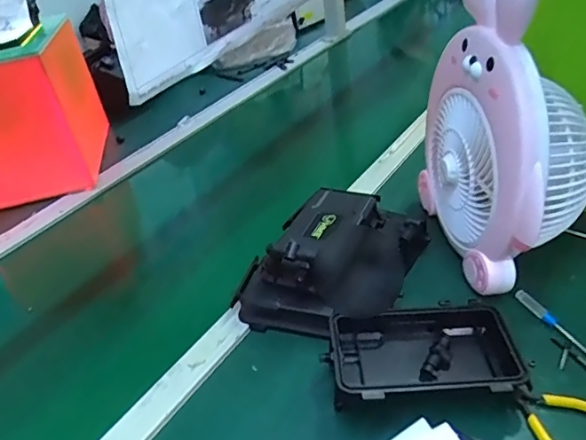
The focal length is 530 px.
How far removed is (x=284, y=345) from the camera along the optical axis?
59.0cm

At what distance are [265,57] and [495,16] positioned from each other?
0.873 m

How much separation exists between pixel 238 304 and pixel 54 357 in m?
0.557

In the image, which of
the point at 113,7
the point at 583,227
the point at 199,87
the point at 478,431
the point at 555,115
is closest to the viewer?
the point at 113,7

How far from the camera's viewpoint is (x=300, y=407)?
52.7 cm

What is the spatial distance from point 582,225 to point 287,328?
0.391m

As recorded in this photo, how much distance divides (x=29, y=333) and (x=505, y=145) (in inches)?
34.86

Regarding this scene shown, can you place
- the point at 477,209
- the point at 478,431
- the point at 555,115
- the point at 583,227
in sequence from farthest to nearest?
the point at 583,227, the point at 477,209, the point at 555,115, the point at 478,431

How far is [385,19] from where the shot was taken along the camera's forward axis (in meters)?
2.217

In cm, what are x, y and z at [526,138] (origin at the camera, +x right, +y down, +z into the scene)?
(22.4, -7.8, 50.7)

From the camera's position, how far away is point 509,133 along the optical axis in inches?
20.01

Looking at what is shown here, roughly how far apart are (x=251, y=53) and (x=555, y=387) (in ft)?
3.520

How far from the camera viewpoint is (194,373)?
57.3 centimetres

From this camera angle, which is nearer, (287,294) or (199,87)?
(287,294)

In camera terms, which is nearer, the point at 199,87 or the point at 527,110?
the point at 527,110

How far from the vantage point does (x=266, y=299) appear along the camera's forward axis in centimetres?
61.1

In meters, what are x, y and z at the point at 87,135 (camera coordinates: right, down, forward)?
(-0.366, -0.151, 0.942)

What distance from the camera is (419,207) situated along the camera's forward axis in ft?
2.465

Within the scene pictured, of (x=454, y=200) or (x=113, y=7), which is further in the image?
(x=454, y=200)

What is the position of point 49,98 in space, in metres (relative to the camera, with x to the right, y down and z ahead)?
(-0.382, -0.191, 0.830)

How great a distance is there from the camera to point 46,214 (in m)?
0.871

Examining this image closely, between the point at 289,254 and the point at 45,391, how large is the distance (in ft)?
2.231

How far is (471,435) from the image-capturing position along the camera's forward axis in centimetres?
47.4
